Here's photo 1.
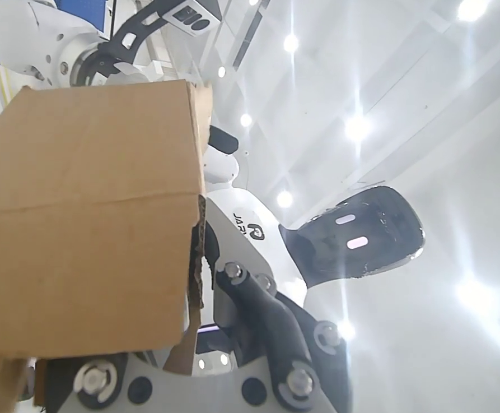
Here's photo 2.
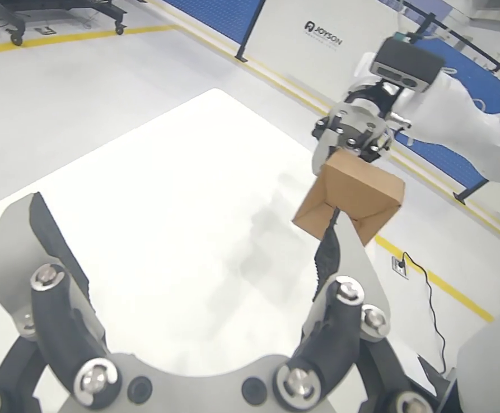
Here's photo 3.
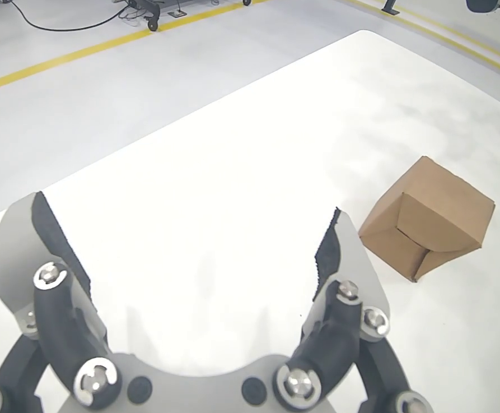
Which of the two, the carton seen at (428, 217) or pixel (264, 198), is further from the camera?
pixel (264, 198)
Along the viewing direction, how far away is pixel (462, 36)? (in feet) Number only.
8.2
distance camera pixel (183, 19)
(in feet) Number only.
6.4
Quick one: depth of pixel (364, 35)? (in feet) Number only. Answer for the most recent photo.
2.2
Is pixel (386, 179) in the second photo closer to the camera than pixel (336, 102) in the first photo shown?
Yes.
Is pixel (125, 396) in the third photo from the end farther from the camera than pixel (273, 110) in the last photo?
No.
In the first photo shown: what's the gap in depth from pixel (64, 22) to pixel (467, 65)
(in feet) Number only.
11.9
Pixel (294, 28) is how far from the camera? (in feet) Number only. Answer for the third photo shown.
7.0
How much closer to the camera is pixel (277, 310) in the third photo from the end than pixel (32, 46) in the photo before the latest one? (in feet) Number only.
4.7
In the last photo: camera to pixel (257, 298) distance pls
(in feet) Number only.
0.9
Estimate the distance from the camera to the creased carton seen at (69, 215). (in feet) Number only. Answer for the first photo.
0.2
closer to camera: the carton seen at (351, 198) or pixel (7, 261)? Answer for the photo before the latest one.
pixel (7, 261)
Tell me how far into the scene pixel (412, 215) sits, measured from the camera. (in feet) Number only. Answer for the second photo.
8.0
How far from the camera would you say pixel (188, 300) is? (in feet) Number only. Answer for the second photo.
1.2
